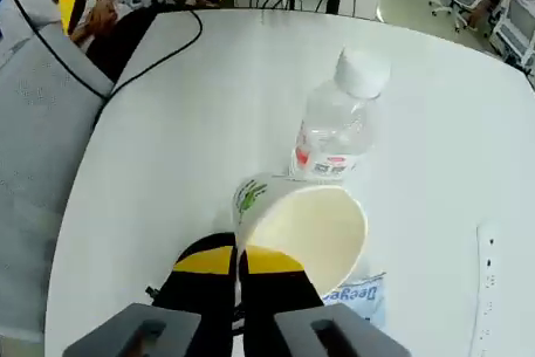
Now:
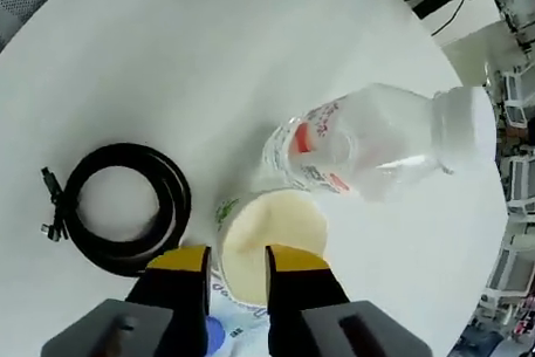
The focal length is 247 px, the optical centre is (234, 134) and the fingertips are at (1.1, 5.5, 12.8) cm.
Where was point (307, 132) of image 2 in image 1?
[300, 149]
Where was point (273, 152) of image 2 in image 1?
[293, 177]
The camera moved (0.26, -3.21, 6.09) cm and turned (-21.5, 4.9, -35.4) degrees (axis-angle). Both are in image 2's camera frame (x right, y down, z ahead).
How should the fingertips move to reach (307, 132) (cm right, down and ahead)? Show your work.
In image 1: (300, 149)
Lens distortion: small
Without the rotation = (300, 149) rotated by (21.5, -4.9, 35.4) degrees = (287, 91)
Shift in y = 91 - 132 = -41 px
Pixels from centre = 91 - 134 = -43 px
Depth = (focal length · move down - pixels from centre · move ahead) / shift = (247 · (-3.21) - (-43) · 6.09) / (-41) = (-792.87 - (-261.87)) / (-41) = -531 / (-41) = 13.0 cm
Right of the camera ≈ 4.0 cm
Down from the camera ≈ -0.1 cm
From the fingertips = (right, down, depth) - fingertips = (4.0, -0.1, 13.0) - (1.1, 5.5, 12.8) = (2.9, -5.6, 0.2) cm
Between the fingers? no
